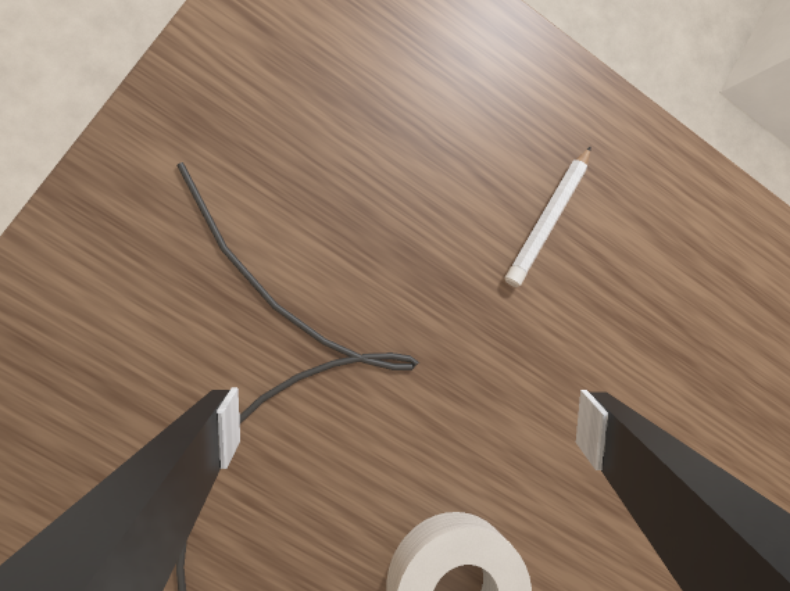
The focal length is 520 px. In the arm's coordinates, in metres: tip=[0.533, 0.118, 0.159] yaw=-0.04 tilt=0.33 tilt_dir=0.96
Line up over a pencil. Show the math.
Pencil: pixel (547, 221)
Going straight down, the gripper lands at: (357, 372)
Offset right in the picture ≈ 0.095 m
Offset up in the picture ≈ 0.075 m
Picture right, in the arm's axes = (cos(yaw), sin(yaw)) = (cos(-0.04), sin(-0.04)) = (0.999, -0.040)
Picture up, in the arm's axes = (-sin(yaw), cos(yaw)) = (0.040, 0.999)
Move = offset right · picture right + offset up · picture up = 0.095 · (0.999, -0.040) + 0.075 · (0.040, 0.999) = (0.098, 0.071) m
New position = tip + move = (0.533, 0.118) + (0.098, 0.071) = (0.631, 0.189) m
Length of the move = √(0.098² + 0.071²) = 0.121 m
Lined up before the move (within 0.02 m)? 0.121 ≥ 0.02, so no
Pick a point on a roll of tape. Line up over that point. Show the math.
Roll of tape: pixel (450, 550)
Going straight down, the gripper lands at: (357, 372)
Offset right in the picture ≈ 0.040 m
Offset up in the picture ≈ -0.075 m
Picture right, in the arm's axes = (cos(yaw), sin(yaw)) = (cos(-0.04), sin(-0.04)) = (0.999, -0.040)
Picture up, in the arm's axes = (-sin(yaw), cos(yaw)) = (0.040, 0.999)
Move = offset right · picture right + offset up · picture up = 0.040 · (0.999, -0.040) + (-0.075) · (0.040, 0.999) = (0.037, -0.077) m
New position = tip + move = (0.533, 0.118) + (0.037, -0.077) = (0.570, 0.041) m
Length of the move = √(0.037² + (-0.077)²) = 0.085 m
Lined up before the move (within 0.02 m)? 0.085 ≥ 0.02, so no
